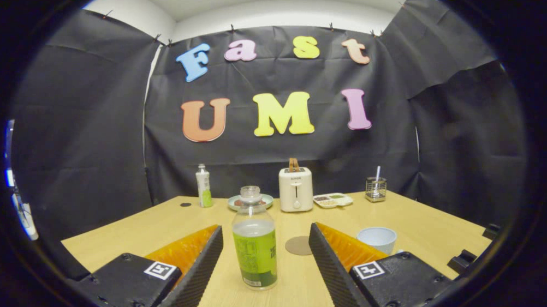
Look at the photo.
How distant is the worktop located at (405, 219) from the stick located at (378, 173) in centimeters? 31.6 centimetres.
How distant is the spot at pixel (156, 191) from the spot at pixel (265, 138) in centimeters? 71.9 centimetres.
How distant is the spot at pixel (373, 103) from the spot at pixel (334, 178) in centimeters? 58.0 centimetres.
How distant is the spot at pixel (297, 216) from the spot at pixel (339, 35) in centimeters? 141.7 centimetres.
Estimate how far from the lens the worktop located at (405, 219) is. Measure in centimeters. 37.2 centimetres.
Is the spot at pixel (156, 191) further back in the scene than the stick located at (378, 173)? Yep.
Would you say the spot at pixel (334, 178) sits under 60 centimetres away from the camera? Nope.
